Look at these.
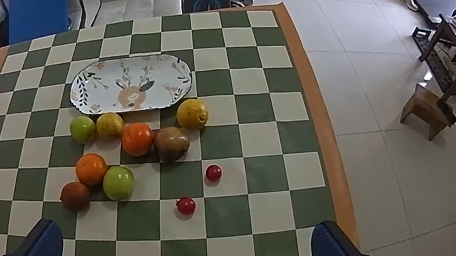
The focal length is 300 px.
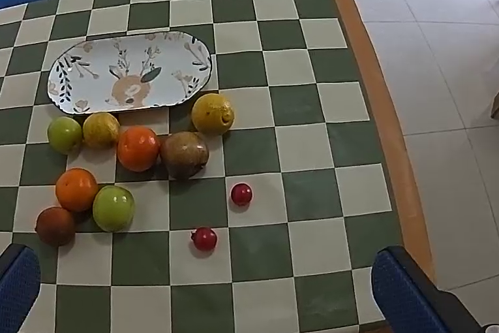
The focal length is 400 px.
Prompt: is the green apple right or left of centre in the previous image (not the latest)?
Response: left

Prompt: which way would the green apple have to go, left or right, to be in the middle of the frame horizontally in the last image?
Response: right

